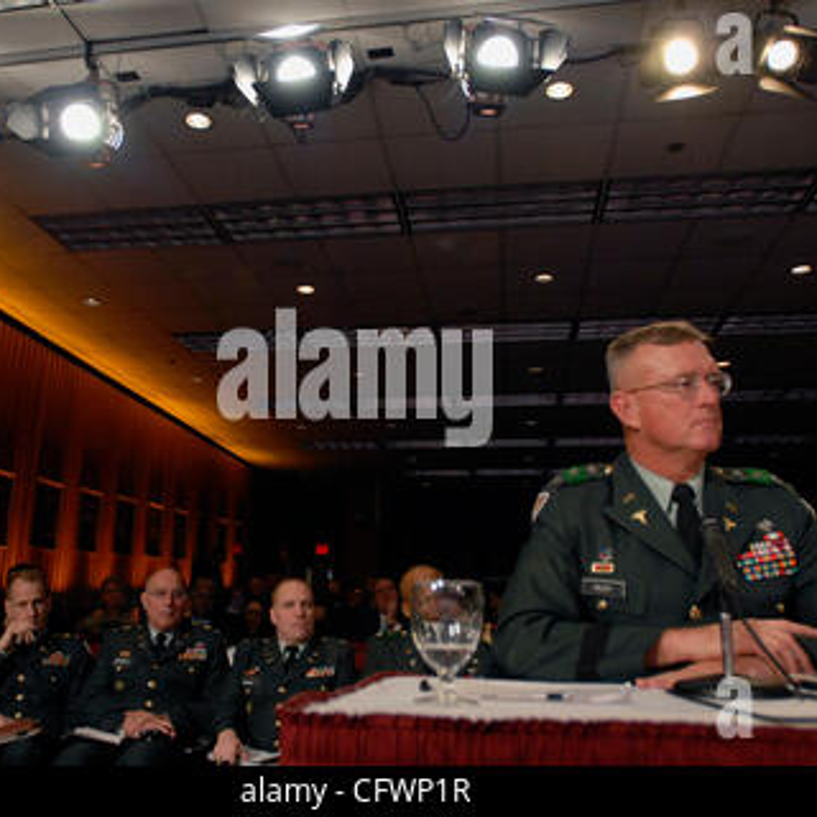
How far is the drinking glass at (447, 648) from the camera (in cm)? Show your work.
Endpoints: (446, 578), (446, 703)
True size ≈ 15.7 cm
Size in the image = 703 - 578 = 125 px
Focal length ≈ 780 px
Distance from the camera = focal length · true size / size in the image = 780 · 15.7 / 125 = 98.0 cm
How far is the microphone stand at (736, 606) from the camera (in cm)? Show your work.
Endpoints: (704, 518), (704, 695)
True size ≈ 21.8 cm
Size in the image = 695 - 518 = 177 px
Distance from the camera = focal length · true size / size in the image = 780 · 21.8 / 177 = 96.1 cm
